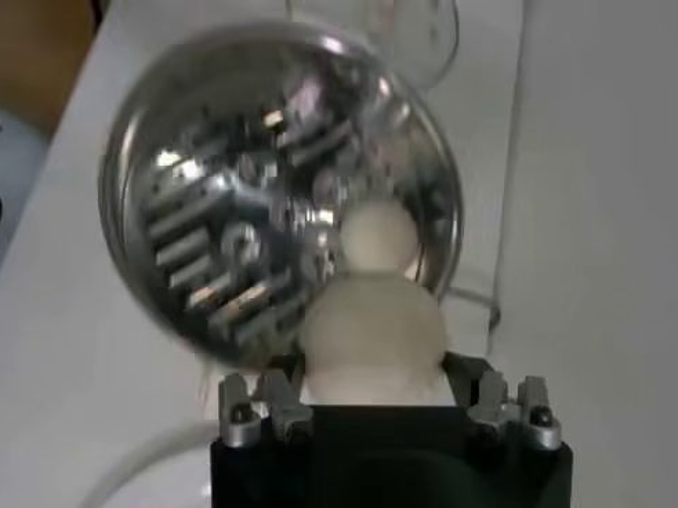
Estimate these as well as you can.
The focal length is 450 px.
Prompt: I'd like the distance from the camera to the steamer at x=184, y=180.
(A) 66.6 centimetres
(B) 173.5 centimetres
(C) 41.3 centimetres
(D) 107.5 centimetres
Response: C

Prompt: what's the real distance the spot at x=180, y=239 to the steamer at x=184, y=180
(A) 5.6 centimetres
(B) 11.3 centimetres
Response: A

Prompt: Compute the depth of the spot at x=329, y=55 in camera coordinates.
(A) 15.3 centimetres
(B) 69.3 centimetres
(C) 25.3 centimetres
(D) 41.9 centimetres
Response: D

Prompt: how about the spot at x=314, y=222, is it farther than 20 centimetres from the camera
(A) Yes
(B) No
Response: A

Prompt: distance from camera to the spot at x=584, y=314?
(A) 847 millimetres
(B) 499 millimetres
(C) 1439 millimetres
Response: B

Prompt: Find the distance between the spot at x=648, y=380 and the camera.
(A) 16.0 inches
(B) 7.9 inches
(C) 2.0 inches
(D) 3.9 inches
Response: A

